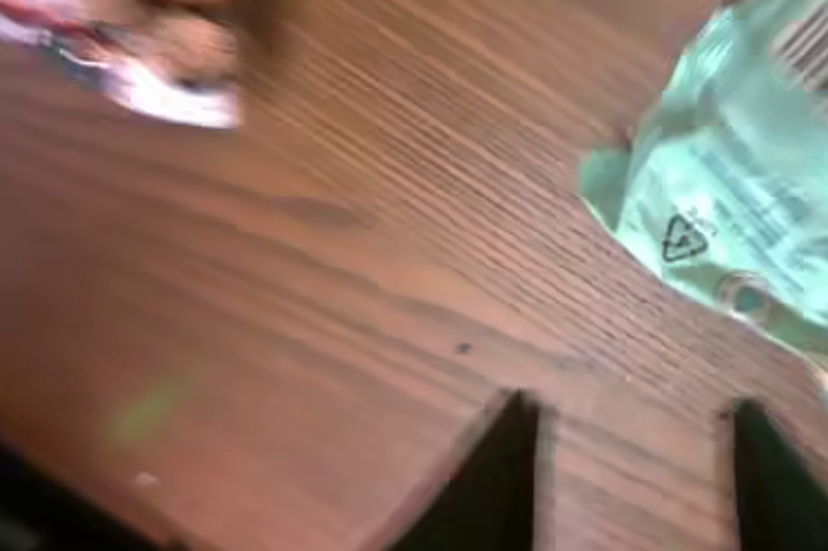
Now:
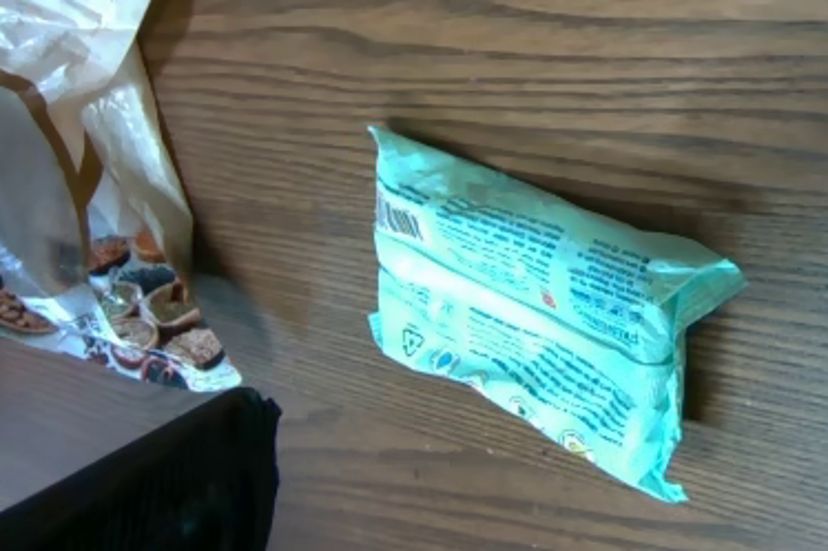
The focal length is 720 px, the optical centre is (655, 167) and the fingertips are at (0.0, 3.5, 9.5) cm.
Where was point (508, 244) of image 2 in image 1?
out of view
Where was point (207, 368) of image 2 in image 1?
[186, 88]
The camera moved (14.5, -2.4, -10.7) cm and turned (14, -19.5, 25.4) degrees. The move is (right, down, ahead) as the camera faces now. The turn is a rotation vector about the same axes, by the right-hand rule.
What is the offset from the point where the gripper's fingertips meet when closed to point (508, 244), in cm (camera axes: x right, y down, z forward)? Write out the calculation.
In image 1: out of view, so can't triangulate
Depth: about 19.1 cm
Right of the camera = (x - centre x) * depth / focal length = (508 - 655) * 19.1 / 720 = -3.9 cm
Down from the camera = (y - centre y) * depth / focal length = (244 - 167) * 19.1 / 720 = 2.0 cm
From the fingertips = (right, down, depth) - fingertips = (-3.9, 2.0, 19.1) - (0.0, 3.5, 9.5) = (-3.9, -1.5, 9.6) cm
Would the fingertips close on that exact spot? no
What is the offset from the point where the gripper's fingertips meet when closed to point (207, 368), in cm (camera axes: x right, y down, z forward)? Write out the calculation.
In image 1: (186, 88)
Lens distortion: small
With the camera's turn undone = (186, 88) rotated by (-14, 19.5, -25.4) degrees = (513, 397)
Shift in x = 513 - 207 = 306 px
Pixels from centre = 513 - 655 = -142 px
Depth = (focal length * move right - pixels from centre * move ahead) / shift = (720 * 14.5 - (-142) * (-10.7)) / 306 = (10440 - 1519.4) / 306 = 8920.6 / 306 = 29.2 cm
Right of the camera: about -18.4 cm
Down from the camera: about 8.3 cm
From the fingertips = (right, down, depth) - fingertips = (-18.4, 8.3, 29.2) - (0.0, 3.5, 9.5) = (-18.4, 4.8, 19.7) cm
Would the fingertips close on that exact spot? no
